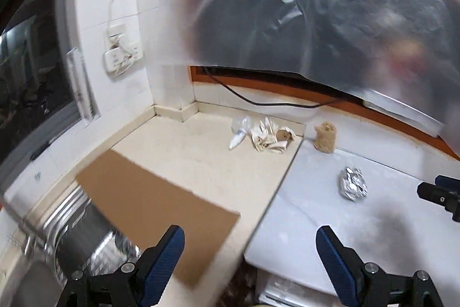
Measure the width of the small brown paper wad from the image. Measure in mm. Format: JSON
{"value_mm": 54}
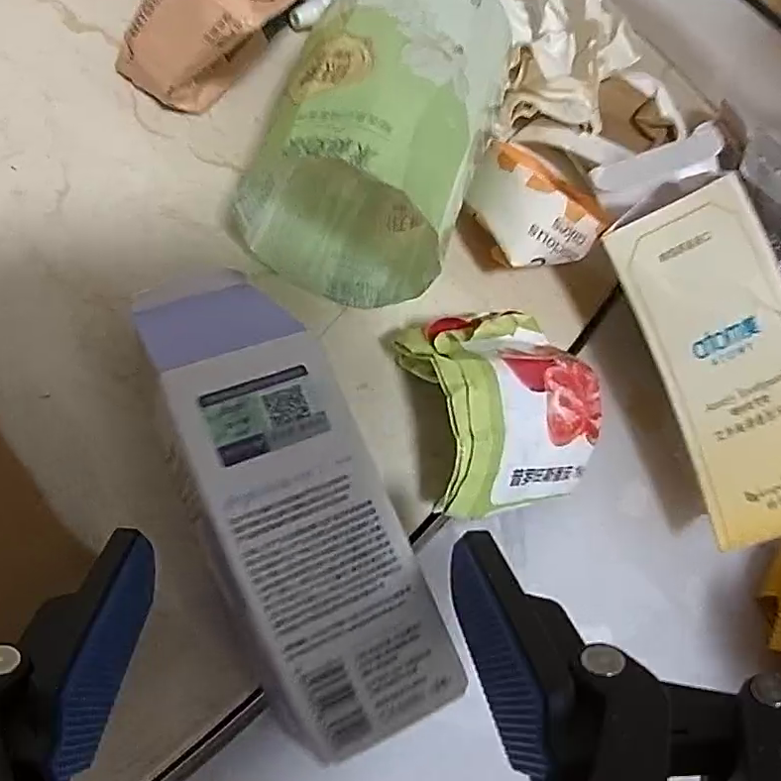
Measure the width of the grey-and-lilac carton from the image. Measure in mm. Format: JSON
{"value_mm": 35}
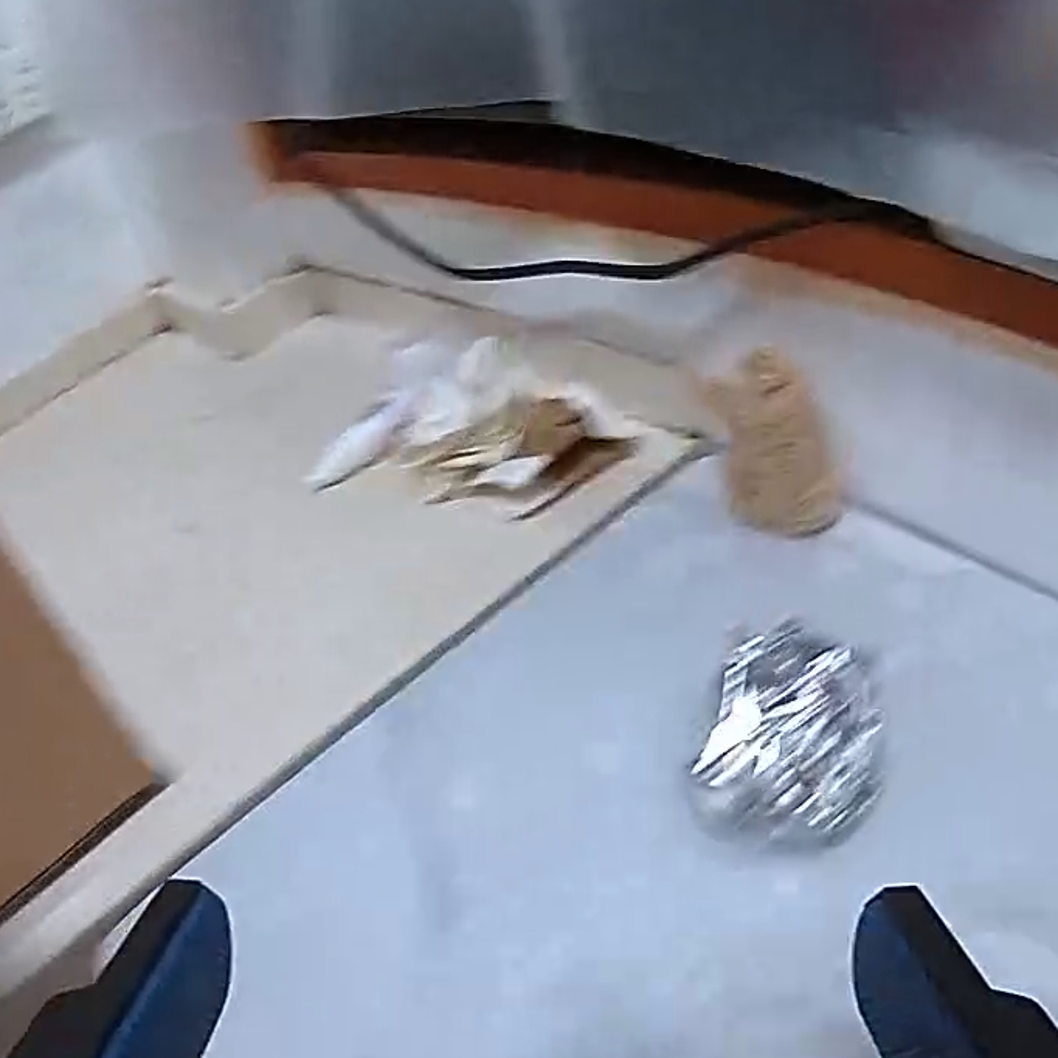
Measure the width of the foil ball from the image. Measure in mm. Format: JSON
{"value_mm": 68}
